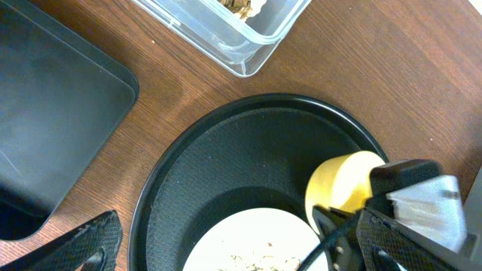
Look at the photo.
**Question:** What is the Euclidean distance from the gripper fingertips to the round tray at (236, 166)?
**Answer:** approx 21.1 cm

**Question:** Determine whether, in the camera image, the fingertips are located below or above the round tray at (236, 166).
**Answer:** The fingertips appear below the round tray at (236, 166) in the camera image.

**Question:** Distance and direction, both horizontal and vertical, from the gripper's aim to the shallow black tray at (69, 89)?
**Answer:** Just 18.4 cm left and 0.3 cm up.

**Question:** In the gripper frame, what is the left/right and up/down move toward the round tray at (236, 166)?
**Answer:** Go 0.6 cm left and 9.7 cm down.

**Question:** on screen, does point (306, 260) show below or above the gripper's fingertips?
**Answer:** Point (306, 260) appears below the gripper's fingertips in the image.

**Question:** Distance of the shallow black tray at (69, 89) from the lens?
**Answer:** Maybe 25.9 cm.

